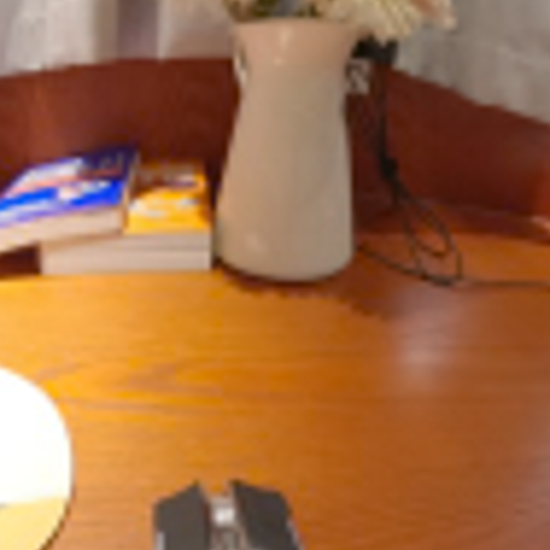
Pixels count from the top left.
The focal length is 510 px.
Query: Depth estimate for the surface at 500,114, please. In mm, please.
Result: 635
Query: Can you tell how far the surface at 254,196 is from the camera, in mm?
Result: 420
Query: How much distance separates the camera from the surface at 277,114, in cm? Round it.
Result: 39
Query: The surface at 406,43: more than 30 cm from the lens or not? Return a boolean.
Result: true
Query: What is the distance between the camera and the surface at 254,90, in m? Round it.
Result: 0.40
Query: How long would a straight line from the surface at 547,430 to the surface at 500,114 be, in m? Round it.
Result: 0.49
